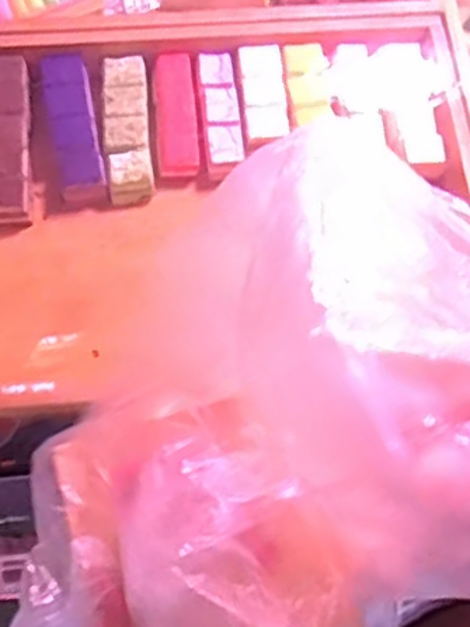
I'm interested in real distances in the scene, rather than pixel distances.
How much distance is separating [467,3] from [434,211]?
421 mm

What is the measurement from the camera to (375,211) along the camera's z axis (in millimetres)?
370

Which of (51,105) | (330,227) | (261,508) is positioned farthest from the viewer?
(51,105)

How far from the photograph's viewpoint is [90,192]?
24.43 inches

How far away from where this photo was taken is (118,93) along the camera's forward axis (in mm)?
635

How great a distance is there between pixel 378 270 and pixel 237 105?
0.325 meters

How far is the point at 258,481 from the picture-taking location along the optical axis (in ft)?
1.326

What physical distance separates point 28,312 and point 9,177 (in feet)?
0.344

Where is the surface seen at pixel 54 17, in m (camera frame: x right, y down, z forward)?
(-0.149, -0.244, 0.644)

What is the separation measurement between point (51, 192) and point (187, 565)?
353 mm

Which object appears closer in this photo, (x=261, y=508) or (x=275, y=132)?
(x=261, y=508)

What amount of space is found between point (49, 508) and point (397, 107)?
0.414 meters

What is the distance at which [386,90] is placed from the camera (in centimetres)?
65.8

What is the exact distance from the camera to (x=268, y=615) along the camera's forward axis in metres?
0.394

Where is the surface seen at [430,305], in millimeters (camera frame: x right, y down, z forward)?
(84, -4, 355)

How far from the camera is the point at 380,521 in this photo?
36.6cm

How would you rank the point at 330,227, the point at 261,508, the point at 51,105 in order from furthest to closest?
1. the point at 51,105
2. the point at 261,508
3. the point at 330,227

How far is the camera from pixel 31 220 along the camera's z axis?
2.066 ft

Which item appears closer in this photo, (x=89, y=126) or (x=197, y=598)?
(x=197, y=598)

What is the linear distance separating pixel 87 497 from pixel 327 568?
0.133 m

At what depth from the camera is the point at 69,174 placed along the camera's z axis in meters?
0.615

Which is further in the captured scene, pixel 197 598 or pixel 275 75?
pixel 275 75

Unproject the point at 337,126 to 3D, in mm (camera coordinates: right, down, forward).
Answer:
(49, -89, 380)
